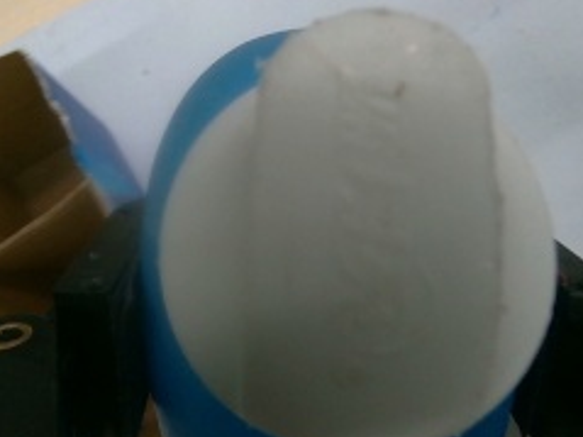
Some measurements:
the point at (359, 308)/the point at (491, 3) farther from lens: The point at (491, 3)
viewer distance to the point at (20, 79): 330 mm
the point at (84, 6) camera range: 477 mm
less depth (the point at (45, 86) vs the point at (159, 130)): The point at (45, 86)
range to the point at (354, 6): 481 mm
